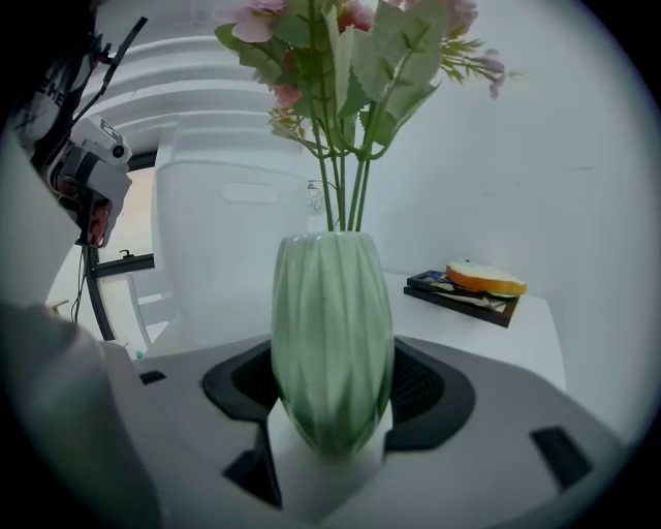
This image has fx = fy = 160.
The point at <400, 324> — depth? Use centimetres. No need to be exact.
~22cm

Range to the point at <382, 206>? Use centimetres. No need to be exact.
~51cm

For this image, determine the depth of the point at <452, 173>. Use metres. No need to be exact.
~0.30m

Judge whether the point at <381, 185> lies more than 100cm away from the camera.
no

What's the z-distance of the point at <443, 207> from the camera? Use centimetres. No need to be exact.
~34cm

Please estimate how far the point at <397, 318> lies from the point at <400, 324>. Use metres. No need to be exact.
~0.02m

